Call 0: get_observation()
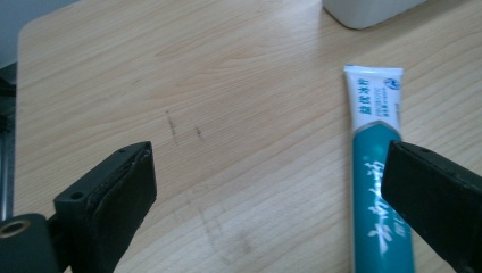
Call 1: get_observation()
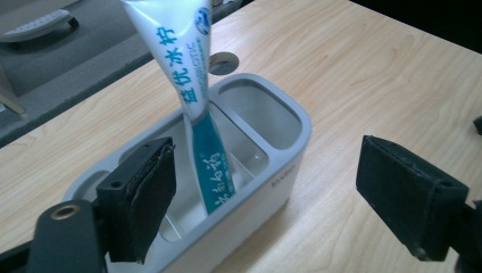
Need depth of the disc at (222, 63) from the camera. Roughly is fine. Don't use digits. Thirty-six centimetres.
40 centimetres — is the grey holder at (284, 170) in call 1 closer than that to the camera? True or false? True.
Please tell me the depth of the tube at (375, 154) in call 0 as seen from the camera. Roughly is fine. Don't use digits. Sixteen centimetres.
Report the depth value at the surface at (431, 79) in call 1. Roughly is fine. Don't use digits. Thirty-one centimetres.
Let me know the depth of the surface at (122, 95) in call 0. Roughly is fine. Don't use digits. Twenty-five centimetres.
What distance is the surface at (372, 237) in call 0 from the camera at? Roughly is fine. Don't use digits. Fourteen centimetres.
